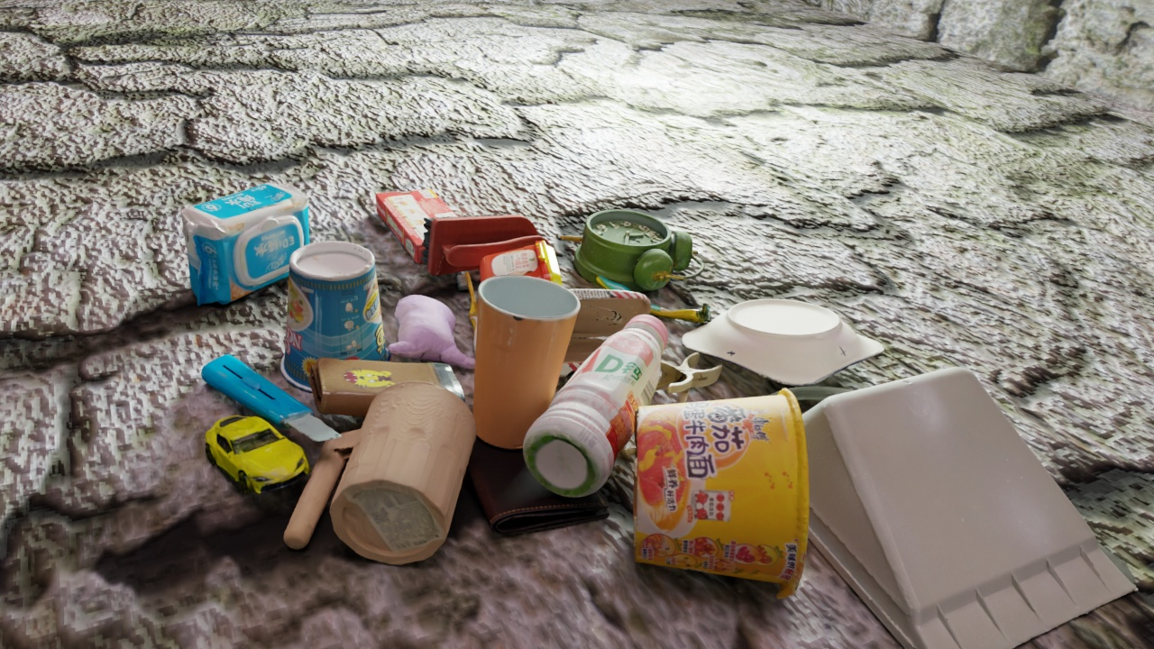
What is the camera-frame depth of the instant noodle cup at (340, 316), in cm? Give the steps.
Opposite edges: (310, 243), (309, 390)
Physical span across the line of sight ≈ 12.9 cm
Span in pixels = √((310 − 309)² + (390 − 243)²) = 147 px
Focal length ≈ 830 px
Depth = focal length × physical span ÷ span in pixels = 830 × 12.9 ÷ 147 = 72.8 cm
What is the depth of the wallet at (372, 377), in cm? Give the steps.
Opposite edges: (310, 386), (464, 393)
Physical span across the line of sight ≈ 12.6 cm
Span in pixels = √((464 − 310)² + (393 − 386)²) = 154 px
Depth = focal length × physical span ÷ span in pixels = 830 × 12.6 ÷ 154 = 67.9 cm
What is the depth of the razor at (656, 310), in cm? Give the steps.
Opposite edges: (595, 282), (708, 313)
Physical span across the line of sight ≈ 12.7 cm
Span in pixels = √((708 − 595)² + (313 − 282)²) = 117 px
Depth = focal length × physical span ÷ span in pixels = 830 × 12.7 ÷ 117 = 90.1 cm
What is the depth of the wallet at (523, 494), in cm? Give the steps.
Opposite edges: (472, 450), (606, 517)
Physical span across the line of sight ≈ 11.8 cm
Span in pixels = √((606 − 472)² + (517 − 450)²) = 150 px
Depth = focal length × physical span ÷ span in pixels = 830 × 11.8 ÷ 150 = 65.3 cm
